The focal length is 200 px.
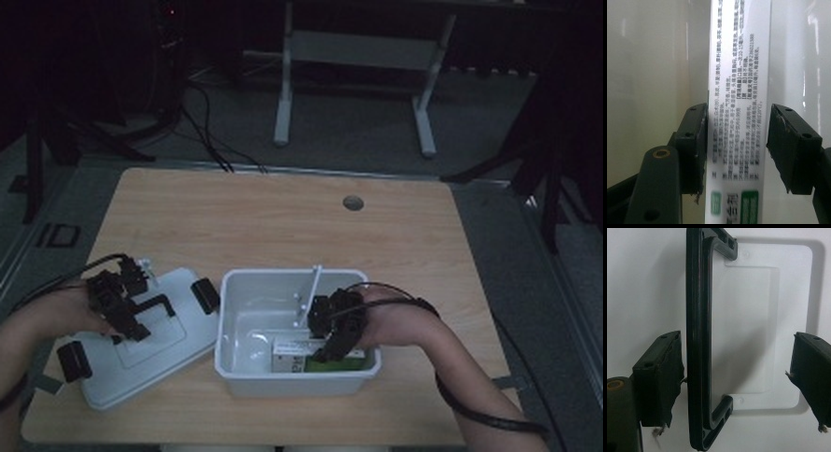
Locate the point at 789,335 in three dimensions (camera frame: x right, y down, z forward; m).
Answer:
(0.046, -0.003, 0.132)

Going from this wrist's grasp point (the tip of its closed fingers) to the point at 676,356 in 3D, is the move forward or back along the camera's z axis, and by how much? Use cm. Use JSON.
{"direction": "back", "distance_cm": 2.2}

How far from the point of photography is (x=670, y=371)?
0.273 feet

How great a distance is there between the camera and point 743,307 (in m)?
0.13

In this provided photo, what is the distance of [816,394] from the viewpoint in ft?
0.26

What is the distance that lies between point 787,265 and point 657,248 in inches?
3.15

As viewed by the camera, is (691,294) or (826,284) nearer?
(691,294)

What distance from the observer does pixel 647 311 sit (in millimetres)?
125

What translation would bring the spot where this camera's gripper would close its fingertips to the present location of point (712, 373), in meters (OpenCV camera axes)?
(-0.014, 0.015, 0.023)

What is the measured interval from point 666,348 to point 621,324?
0.06 m

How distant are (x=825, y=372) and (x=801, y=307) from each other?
0.07 meters

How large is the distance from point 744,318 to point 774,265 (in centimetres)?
3.8

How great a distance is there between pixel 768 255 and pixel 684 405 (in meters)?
0.11

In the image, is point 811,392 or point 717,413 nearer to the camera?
point 811,392

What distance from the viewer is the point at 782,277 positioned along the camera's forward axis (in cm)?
12.9

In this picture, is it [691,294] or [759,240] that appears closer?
[691,294]

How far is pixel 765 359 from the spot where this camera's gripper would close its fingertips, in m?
0.03

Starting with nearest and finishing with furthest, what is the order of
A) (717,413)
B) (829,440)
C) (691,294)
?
(691,294) → (717,413) → (829,440)

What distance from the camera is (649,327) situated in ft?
0.38

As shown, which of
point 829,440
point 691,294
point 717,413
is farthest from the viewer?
point 829,440

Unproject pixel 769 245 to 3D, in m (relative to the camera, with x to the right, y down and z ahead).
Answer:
(0.031, -0.058, 0.124)

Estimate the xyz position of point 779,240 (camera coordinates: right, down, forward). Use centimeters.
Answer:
(3.6, -6.0, 12.2)

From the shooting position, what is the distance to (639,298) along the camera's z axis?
12.4 centimetres

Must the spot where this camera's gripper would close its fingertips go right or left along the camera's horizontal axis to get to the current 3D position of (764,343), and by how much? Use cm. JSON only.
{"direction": "right", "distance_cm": 2.1}

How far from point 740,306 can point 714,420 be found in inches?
2.78

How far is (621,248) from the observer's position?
0.12m

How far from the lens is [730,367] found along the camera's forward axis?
13.7 cm
